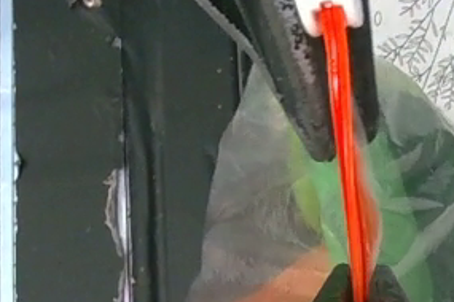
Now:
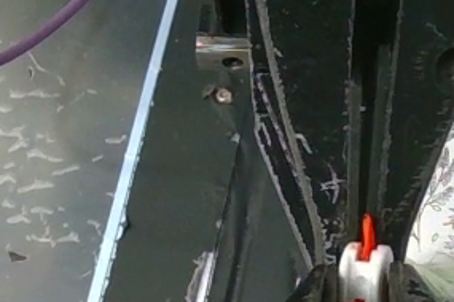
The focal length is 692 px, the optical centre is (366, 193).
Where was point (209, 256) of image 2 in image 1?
[120, 174]
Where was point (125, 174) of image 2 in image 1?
[4, 109]
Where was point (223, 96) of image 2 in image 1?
[92, 0]
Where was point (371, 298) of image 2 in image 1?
moved
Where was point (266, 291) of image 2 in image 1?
[191, 195]
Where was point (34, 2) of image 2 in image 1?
out of view
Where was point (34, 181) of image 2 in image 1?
out of view
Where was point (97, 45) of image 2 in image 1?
out of view
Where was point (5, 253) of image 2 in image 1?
out of view
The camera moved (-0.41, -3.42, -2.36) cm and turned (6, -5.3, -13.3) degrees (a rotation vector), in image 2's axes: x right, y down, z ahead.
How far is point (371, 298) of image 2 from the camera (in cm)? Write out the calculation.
Match in image 1: it moved, so can't triangulate
Depth ~ 15.1 cm
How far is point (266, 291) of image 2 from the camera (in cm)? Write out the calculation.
Match in image 1: (191, 195)
Lens distortion: small
Without the rotation = (191, 195) rotated by (-6, 5.3, 13.3) degrees = (253, 234)
Disparity in y = 234 - 291 = -57 px
Pixels from centre = 234 - 193 = 41 px
Depth = (focal length * move down - pixels from centre * move ahead) / disparity = (692 * (-3.42) - 41 * (-2.36)) / (-57) = (-2366.64 - (-96.76)) / (-57) = -2269.88 / (-57) = 39.8 cm
